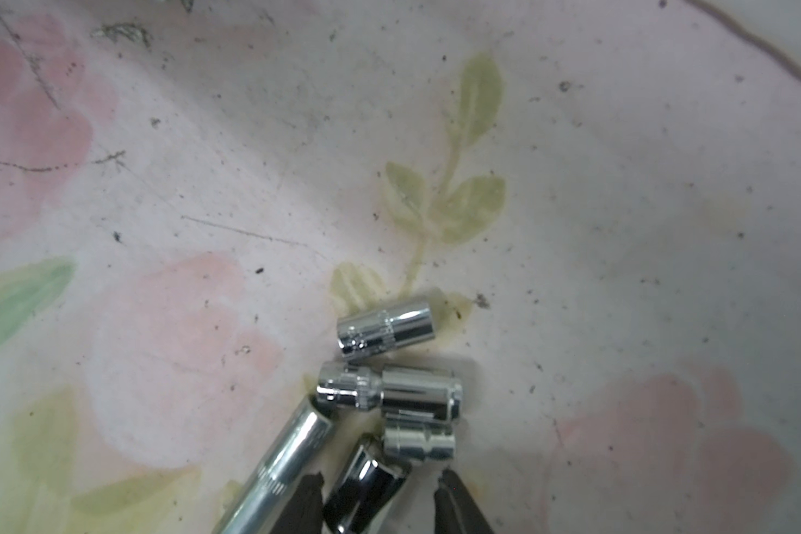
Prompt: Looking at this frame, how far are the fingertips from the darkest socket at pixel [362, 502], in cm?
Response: Approximately 0.4 centimeters.

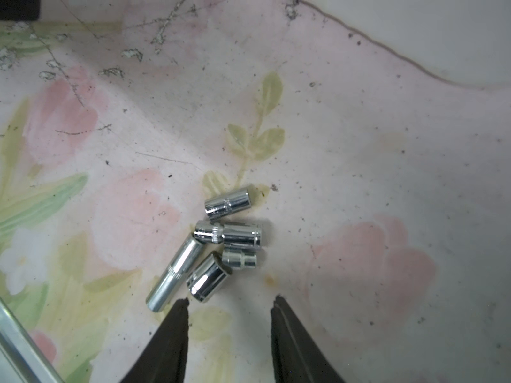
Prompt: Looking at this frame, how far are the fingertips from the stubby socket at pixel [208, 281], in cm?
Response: Approximately 2.3 centimeters.

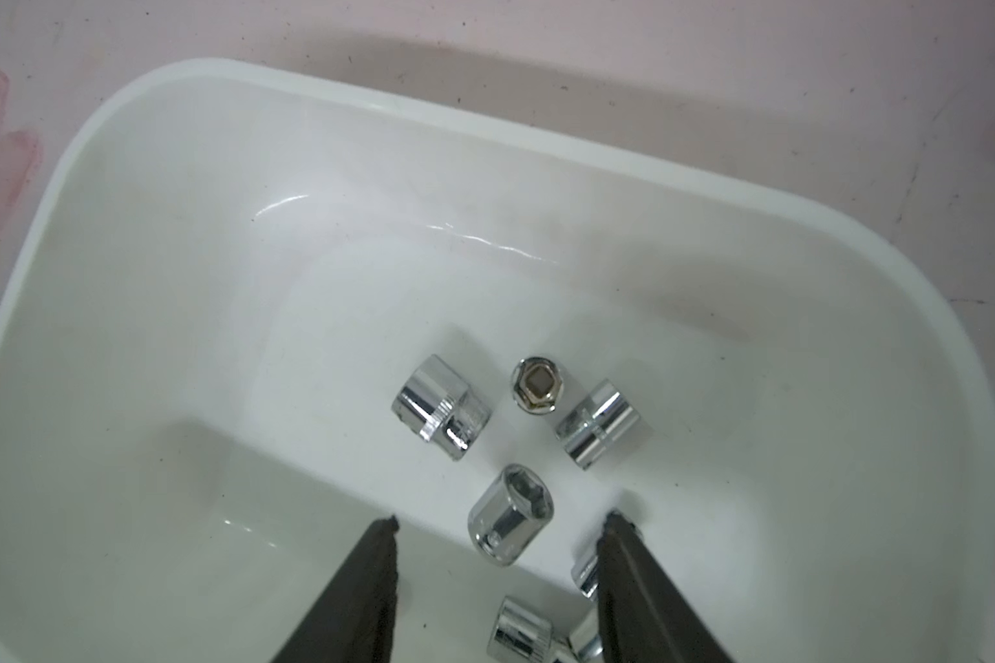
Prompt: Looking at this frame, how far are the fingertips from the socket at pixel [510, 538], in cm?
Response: Approximately 6.2 centimeters.

